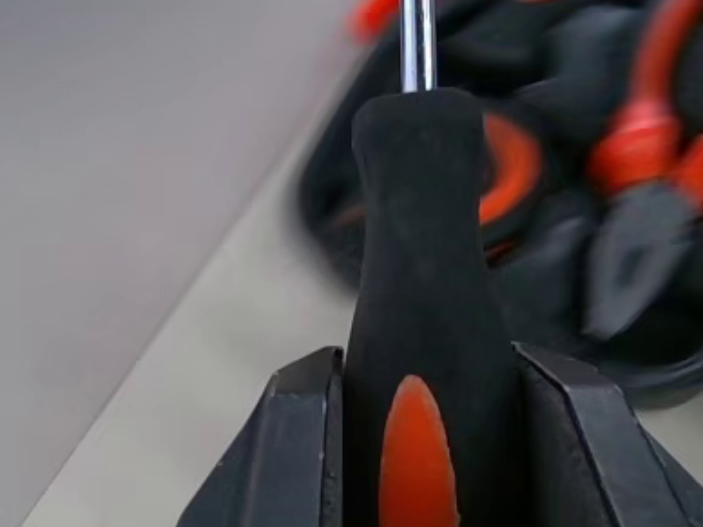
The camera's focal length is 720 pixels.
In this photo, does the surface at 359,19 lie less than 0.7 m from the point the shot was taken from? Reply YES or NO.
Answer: YES
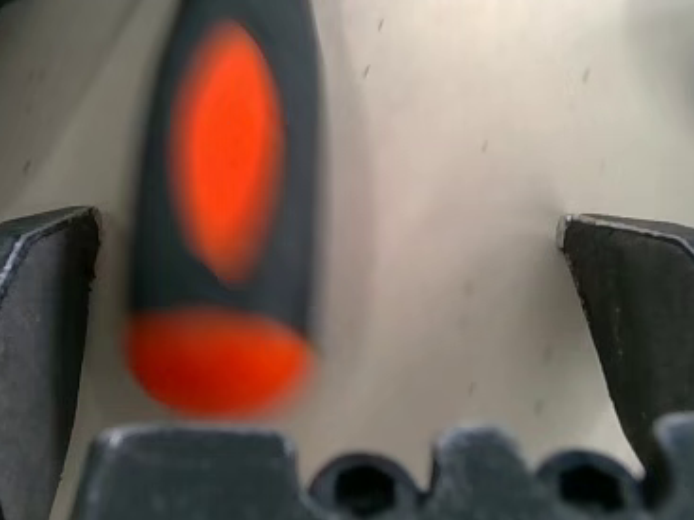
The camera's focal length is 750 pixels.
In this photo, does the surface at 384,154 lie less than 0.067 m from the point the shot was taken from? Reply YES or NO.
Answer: NO
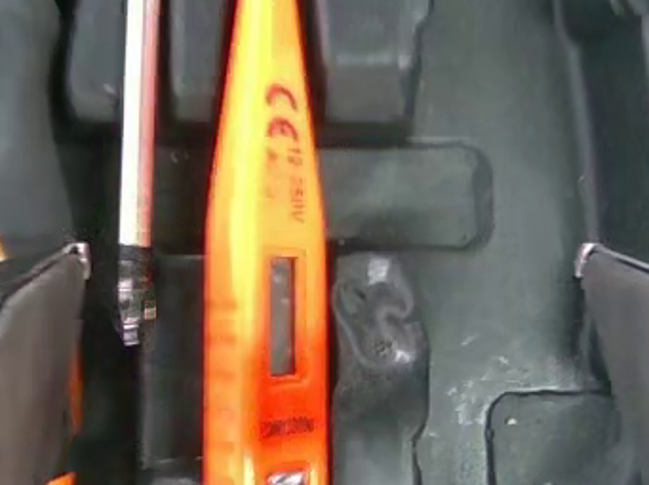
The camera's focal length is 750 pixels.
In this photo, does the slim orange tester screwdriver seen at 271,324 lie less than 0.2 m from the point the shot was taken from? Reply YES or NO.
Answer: YES
